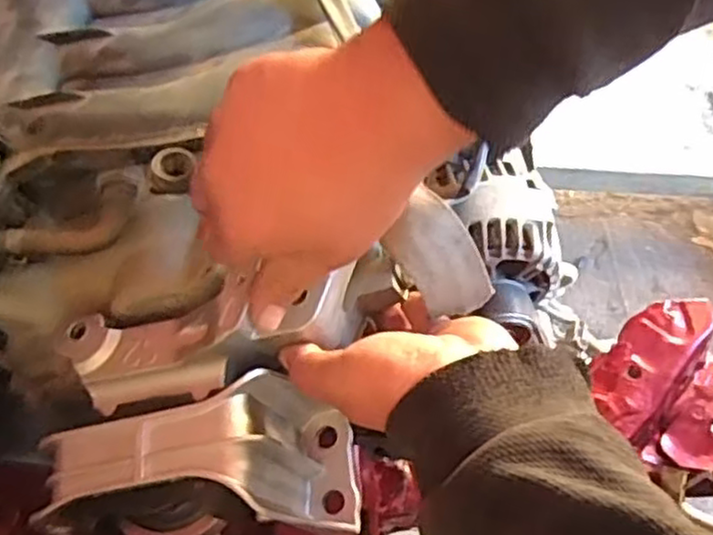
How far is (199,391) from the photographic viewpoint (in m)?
0.432

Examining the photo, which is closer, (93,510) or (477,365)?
(477,365)

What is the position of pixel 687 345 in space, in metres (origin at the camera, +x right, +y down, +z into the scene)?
(0.194, 0.046, 0.416)

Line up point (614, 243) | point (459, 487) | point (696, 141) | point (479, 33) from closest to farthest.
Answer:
point (479, 33) < point (459, 487) < point (614, 243) < point (696, 141)

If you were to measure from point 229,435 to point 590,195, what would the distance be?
1.423 m

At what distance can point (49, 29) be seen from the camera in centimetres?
45.9

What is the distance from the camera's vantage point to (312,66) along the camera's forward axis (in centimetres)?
33.5

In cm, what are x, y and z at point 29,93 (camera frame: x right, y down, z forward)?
(-19.0, -10.1, 43.2)

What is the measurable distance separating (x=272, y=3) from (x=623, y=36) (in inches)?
10.13

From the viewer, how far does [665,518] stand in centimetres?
30.2

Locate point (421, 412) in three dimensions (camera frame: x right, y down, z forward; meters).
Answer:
(0.033, 0.073, 0.362)

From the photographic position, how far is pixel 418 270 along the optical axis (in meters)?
0.430

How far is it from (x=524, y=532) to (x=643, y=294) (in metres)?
1.317

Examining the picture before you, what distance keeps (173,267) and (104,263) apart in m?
0.052

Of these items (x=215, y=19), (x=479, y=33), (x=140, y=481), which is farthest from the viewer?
(x=215, y=19)

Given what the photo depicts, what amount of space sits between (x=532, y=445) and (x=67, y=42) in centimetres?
36.5

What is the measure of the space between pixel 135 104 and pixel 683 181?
1364 mm

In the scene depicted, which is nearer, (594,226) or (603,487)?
(603,487)

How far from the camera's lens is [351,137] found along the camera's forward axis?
1.092 feet

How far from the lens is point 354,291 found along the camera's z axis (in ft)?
1.584

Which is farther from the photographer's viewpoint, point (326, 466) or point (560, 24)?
point (326, 466)

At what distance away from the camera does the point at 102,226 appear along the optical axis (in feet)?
1.472

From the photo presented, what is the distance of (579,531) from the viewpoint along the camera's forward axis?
294 mm
